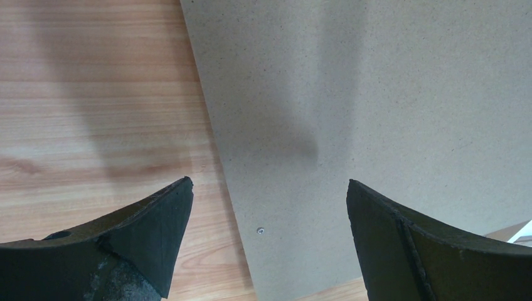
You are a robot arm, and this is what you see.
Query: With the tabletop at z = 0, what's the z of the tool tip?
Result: 0.025m
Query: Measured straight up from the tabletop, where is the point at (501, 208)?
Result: 0.019m
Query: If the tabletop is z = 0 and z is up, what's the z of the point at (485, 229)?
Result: 0.020m
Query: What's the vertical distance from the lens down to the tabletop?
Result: 0.139m
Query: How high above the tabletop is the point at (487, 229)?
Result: 0.020m
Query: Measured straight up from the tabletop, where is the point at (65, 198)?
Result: 0.000m
